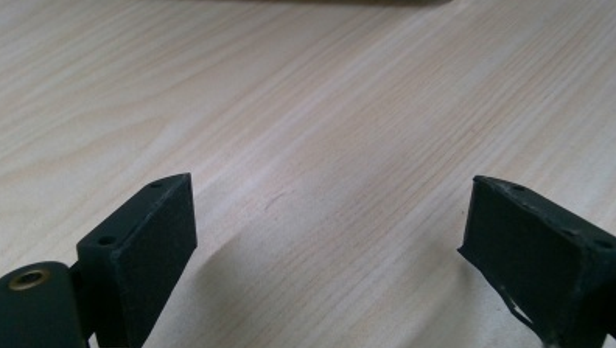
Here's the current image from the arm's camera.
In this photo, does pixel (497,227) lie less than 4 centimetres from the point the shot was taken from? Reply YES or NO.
NO
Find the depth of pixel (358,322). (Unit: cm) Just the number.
9.8
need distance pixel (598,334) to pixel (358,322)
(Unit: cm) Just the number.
5.4
